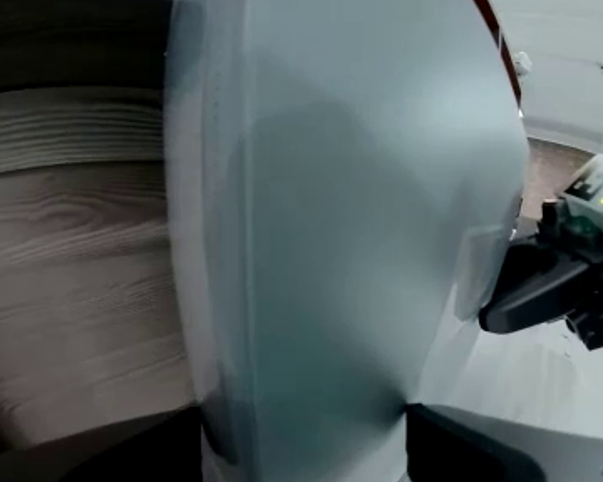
Between point <488, 323> and point <134, 220>, which is at greater depth?
=> Point <134, 220> is the farther one.
How far away from the viewer does point <138, 328> sit? (Unit: inches)
=> Maybe 8.1 inches.
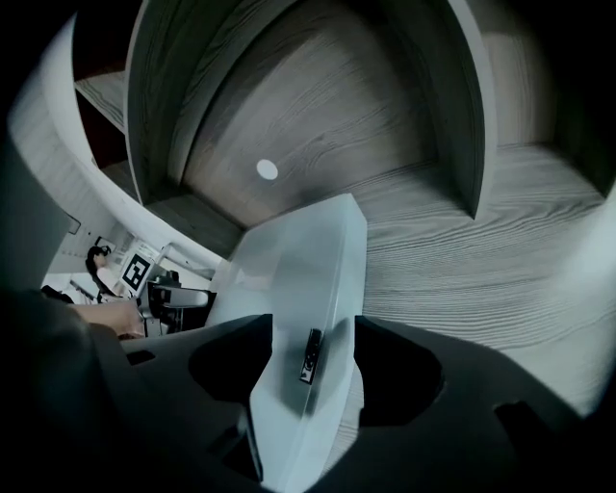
Between point <430, 257> and the little dark clip at <310, 355>, which is at greater depth?
=> Point <430, 257> is the farther one.
How far away from the viewer does the flat case at <299, 280> sit? (Unit: inches)
=> Maybe 5.2 inches.
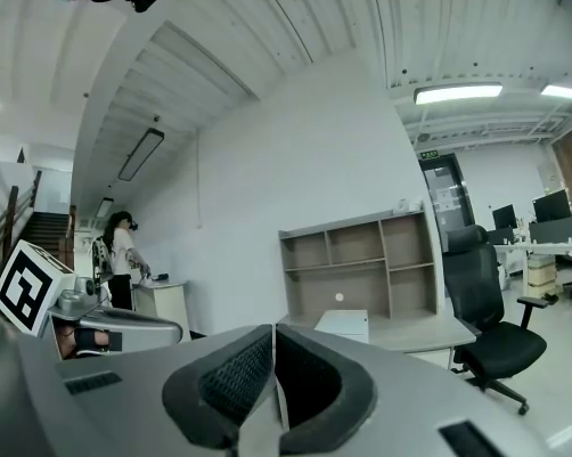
Between point <215, 307> and point <174, 182>, which is at greater depth?
=> Point <174, 182> is the farther one.
How far away from the viewer does the white box at <342, 326> sit? (Unit: inches)
=> Maybe 28.9 inches.
